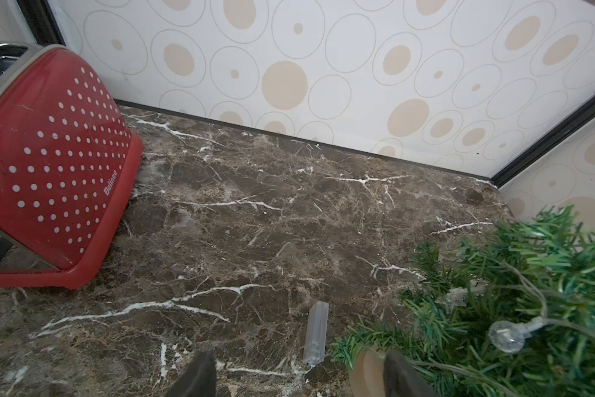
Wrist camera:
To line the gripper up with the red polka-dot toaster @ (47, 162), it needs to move 27.3 cm left.
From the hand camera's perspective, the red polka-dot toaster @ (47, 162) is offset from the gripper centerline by 2.1 cm up.
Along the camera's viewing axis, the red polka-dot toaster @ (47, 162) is 27.2 cm out.
